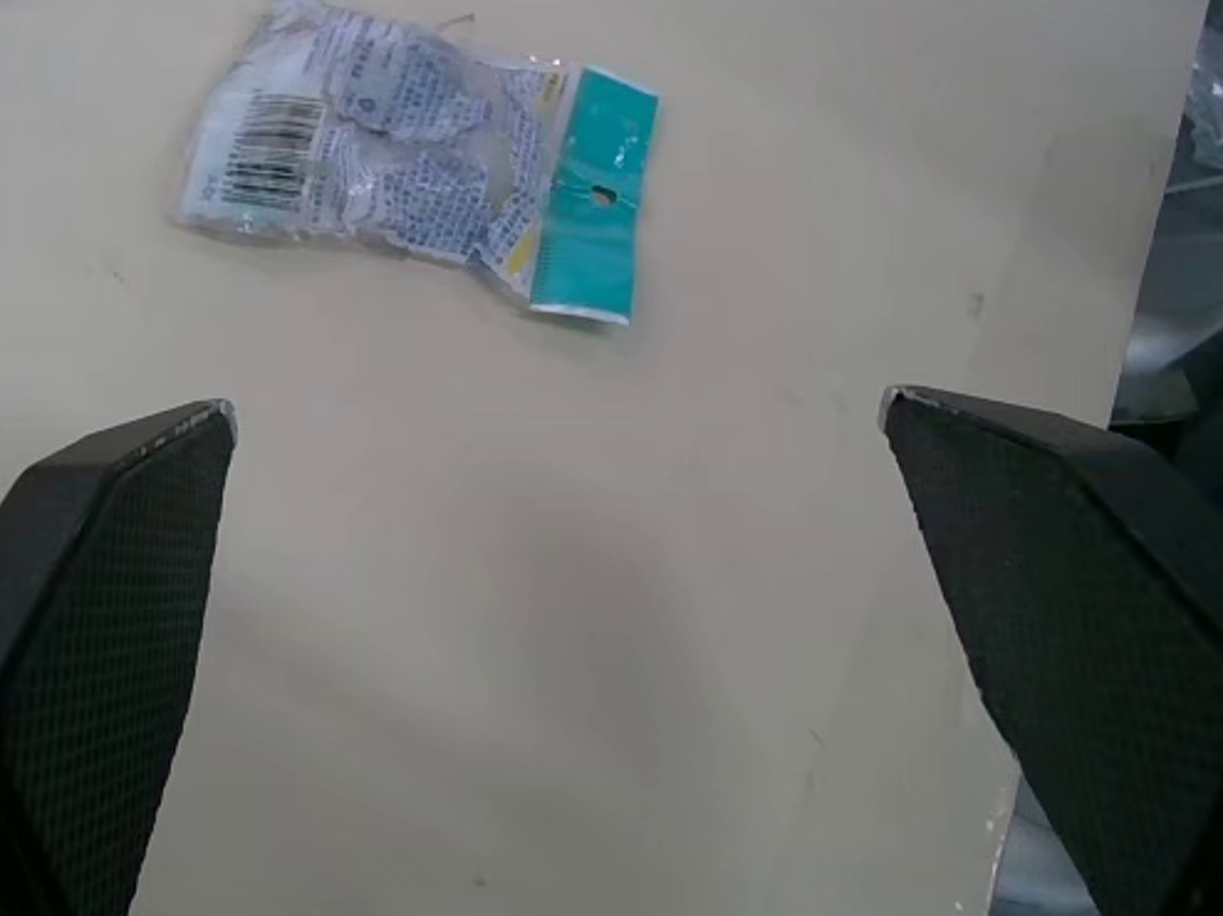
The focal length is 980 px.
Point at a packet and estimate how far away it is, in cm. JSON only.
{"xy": [357, 127], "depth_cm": 18.9}
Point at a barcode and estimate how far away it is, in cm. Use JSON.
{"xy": [268, 159], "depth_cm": 18.0}
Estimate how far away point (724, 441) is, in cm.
16.6
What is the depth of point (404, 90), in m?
0.197
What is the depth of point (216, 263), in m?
0.165
